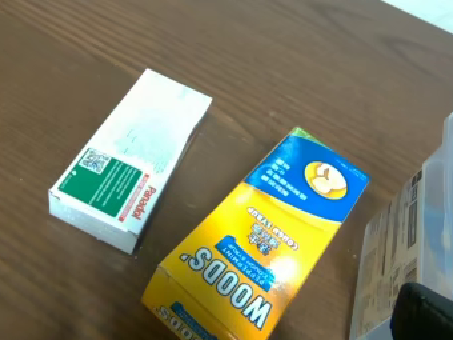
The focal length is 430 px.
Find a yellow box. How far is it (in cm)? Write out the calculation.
Position in the image: (256, 252)
Opposite edges: (214, 210), (302, 283)
Size in pixels = sqrt((302 - 214)^2 + (283 - 210)^2) = 114 px
Real size: about 5.4 cm
Depth = focal length * real size / size in pixels = 430 * 5.4 / 114 = 20.4 cm
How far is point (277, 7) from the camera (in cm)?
45.7
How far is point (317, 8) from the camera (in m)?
0.478
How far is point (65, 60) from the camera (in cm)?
32.2
